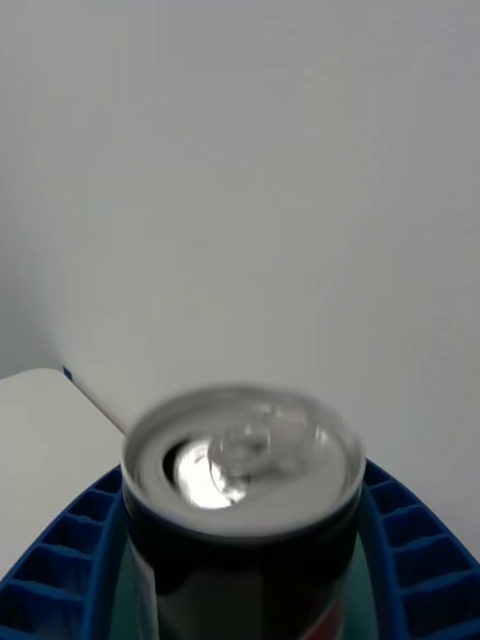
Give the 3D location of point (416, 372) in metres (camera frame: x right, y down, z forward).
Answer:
(0.095, 0.028, 0.260)

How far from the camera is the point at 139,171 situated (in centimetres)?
40.0

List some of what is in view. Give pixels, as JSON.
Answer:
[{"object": "can", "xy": [240, 536]}]

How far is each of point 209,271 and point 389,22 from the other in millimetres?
201

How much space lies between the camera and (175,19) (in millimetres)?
318

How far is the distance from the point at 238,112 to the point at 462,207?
0.502 ft

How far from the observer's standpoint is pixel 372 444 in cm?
29.8

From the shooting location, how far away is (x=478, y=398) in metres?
0.238

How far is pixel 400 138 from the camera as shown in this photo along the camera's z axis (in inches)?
9.03

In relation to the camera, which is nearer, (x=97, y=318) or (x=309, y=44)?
(x=309, y=44)

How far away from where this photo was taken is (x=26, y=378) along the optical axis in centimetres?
65.8

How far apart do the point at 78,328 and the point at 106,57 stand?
324 mm

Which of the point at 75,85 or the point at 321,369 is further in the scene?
the point at 75,85

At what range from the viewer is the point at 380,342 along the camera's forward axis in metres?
0.272

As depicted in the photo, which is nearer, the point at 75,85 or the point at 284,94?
the point at 284,94

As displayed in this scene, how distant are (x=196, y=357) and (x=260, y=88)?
22.2 centimetres

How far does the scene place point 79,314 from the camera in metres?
0.589

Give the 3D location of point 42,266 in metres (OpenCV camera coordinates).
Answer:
(-0.262, -0.071, 0.640)
